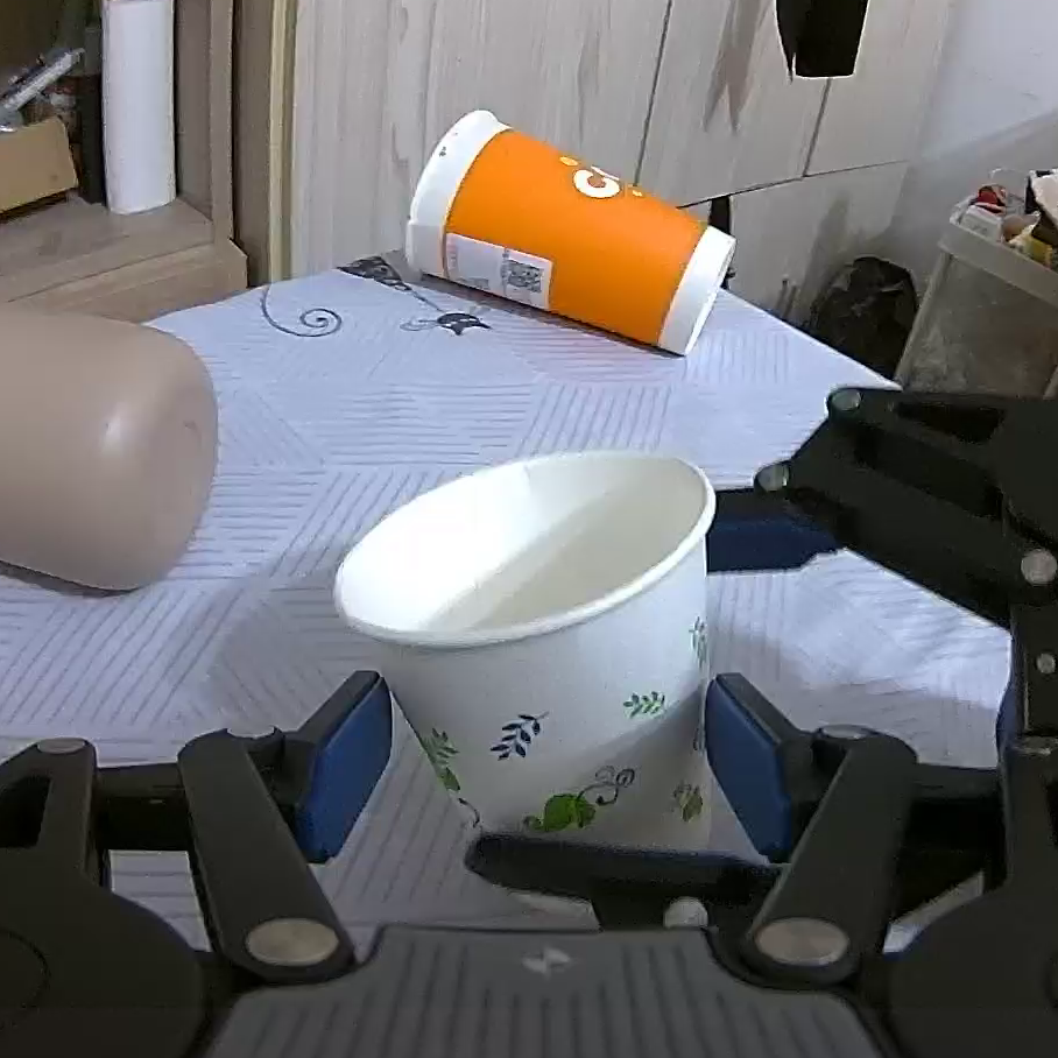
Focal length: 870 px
If someone looked at this image through the back of the sheet, on which side of the orange cup at pixel column 566, row 241 would they see the tan cup at pixel column 30, row 457, right or left?
Answer:
right
If a robot sorting these two by position mixed up its rule and ordered them left-to-right instead of right-to-left, which comes first, the tan cup at pixel column 30, row 457 or the orange cup at pixel column 566, row 241?
Answer:
the tan cup
Cutting a taut straight cable from the camera to each object, which object, the tan cup at pixel column 30, row 457 or the orange cup at pixel column 566, row 241, gets the longer cable?
Answer:
the orange cup
To bring the camera into contact with one of the tan cup at pixel column 30, row 457 or the orange cup at pixel column 566, row 241, which needs less travel?
Answer:
the tan cup
If this photo were flipped upside down, would the tan cup at pixel column 30, row 457 appear above the orange cup at pixel column 566, row 241?
Answer:
yes
